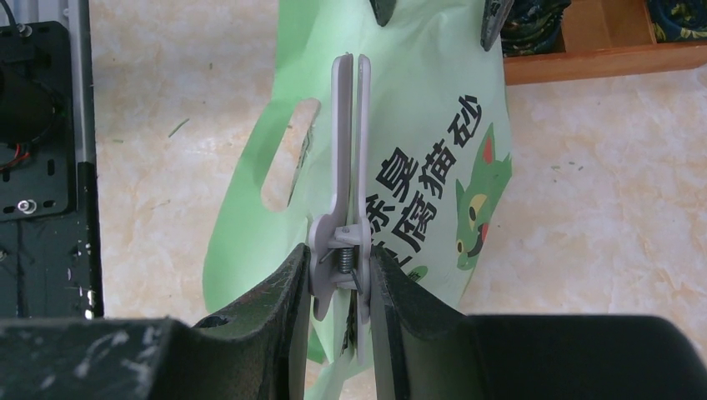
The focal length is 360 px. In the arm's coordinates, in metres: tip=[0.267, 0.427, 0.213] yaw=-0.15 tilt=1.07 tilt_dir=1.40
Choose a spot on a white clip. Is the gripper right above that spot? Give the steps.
White clip: at (339, 232)
Going straight down, the gripper lands at: (344, 252)
Gap right in the image ≈ -0.002 m
Gap up in the image ≈ 0.006 m
Image right, in the arm's axes = (cos(yaw), sin(yaw)) = (cos(-0.15), sin(-0.15)) = (0.989, -0.149)
Image up, in the arm's axes = (-sin(yaw), cos(yaw)) = (0.149, 0.989)
Move = gap right × image right + gap up × image up = -0.002 × (0.989, -0.149) + 0.006 × (0.149, 0.989) = (-0.001, 0.006) m
Target = tip + move = (0.267, 0.427) + (-0.001, 0.006) = (0.266, 0.433) m
Distance to move = √((-0.001)² + 0.006²) = 0.006 m
Lined up (within 0.02 m)? 0.006 < 0.02, so yes
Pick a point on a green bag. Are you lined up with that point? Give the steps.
Green bag: at (438, 177)
Going straight down, the gripper lands at: (344, 252)
Gap right in the image ≈ 0.051 m
Gap up in the image ≈ 0.043 m
Image right, in the arm's axes = (cos(yaw), sin(yaw)) = (cos(-0.15), sin(-0.15)) = (0.989, -0.149)
Image up, in the arm's axes = (-sin(yaw), cos(yaw)) = (0.149, 0.989)
Move = gap right × image right + gap up × image up = 0.051 × (0.989, -0.149) + 0.043 × (0.149, 0.989) = (0.057, 0.035) m
Target = tip + move = (0.267, 0.427) + (0.057, 0.035) = (0.324, 0.462) m
Distance to move = √(0.057² + 0.035²) = 0.067 m
Lined up (within 0.02 m)? 0.067 ≥ 0.02, so no
